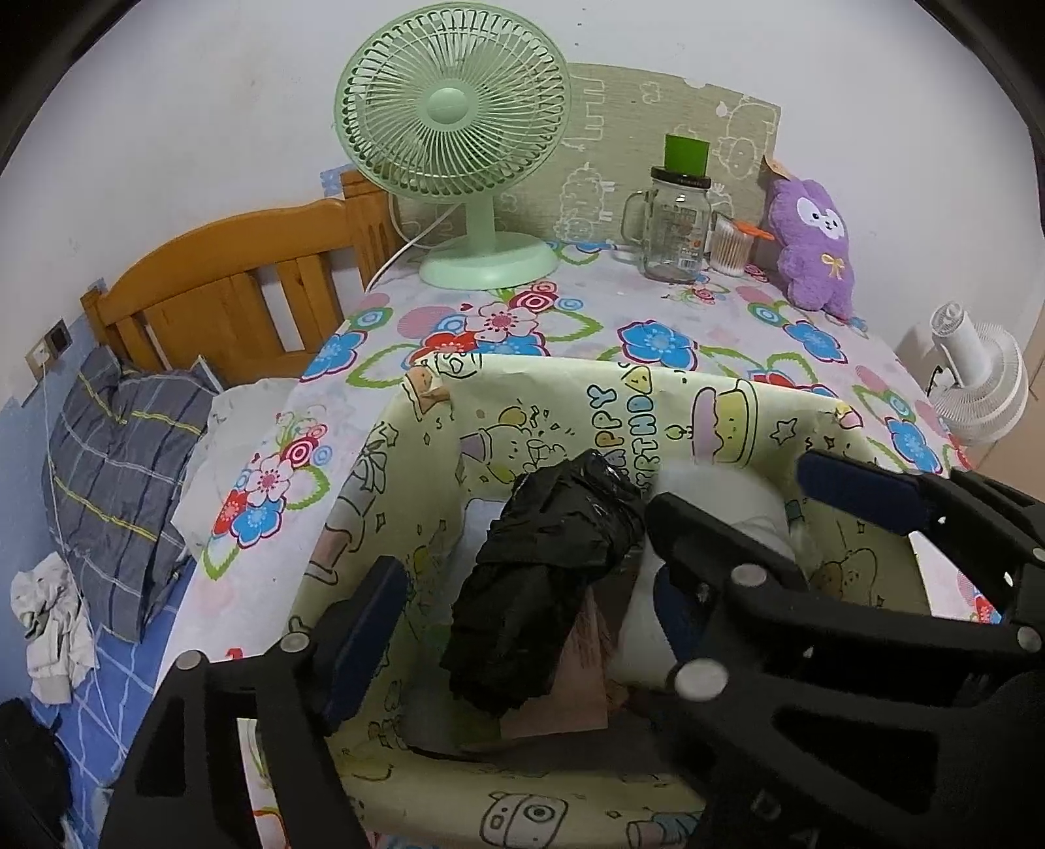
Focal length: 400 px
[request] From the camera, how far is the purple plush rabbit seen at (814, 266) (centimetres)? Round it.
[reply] 39 cm
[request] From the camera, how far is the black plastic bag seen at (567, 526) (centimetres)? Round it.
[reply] 14 cm
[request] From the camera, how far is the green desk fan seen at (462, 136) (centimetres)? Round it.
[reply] 26 cm
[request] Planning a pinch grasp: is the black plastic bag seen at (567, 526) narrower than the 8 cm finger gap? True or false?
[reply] True
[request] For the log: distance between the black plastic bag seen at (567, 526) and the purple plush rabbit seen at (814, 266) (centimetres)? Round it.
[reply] 53 cm
